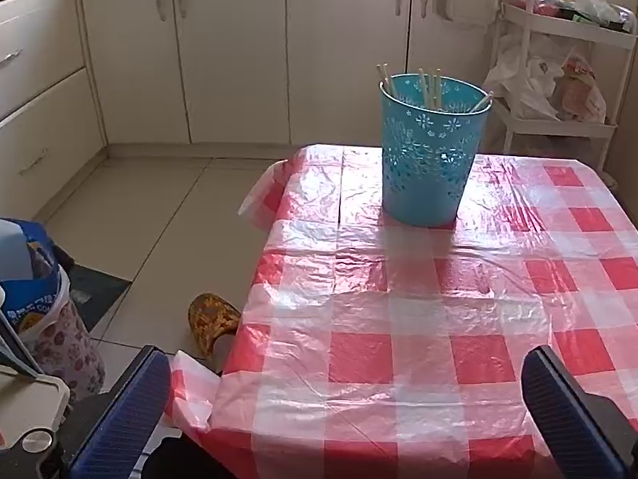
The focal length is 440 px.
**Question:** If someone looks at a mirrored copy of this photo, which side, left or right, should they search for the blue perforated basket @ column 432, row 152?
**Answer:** Left

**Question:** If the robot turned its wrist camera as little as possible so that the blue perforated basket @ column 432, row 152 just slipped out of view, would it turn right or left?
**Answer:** Left

